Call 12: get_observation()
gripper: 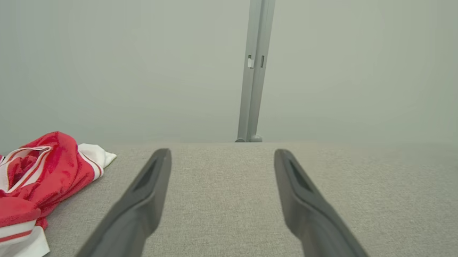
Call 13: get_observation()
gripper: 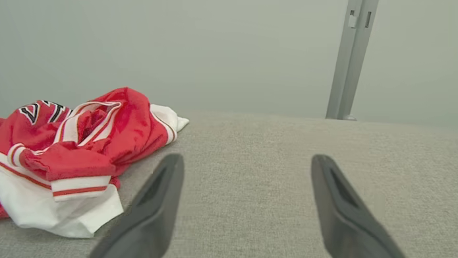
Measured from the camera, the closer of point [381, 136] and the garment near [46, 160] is the garment near [46, 160].
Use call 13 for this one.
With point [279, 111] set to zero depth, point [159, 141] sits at -47 centimeters.
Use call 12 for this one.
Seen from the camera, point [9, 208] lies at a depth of 22 centimeters.
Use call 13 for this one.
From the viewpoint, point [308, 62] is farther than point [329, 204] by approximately 71 centimeters.
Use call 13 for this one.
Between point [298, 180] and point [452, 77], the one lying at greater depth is point [452, 77].
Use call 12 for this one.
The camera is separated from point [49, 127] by 74 centimeters.
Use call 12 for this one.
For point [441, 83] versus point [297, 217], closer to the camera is point [297, 217].
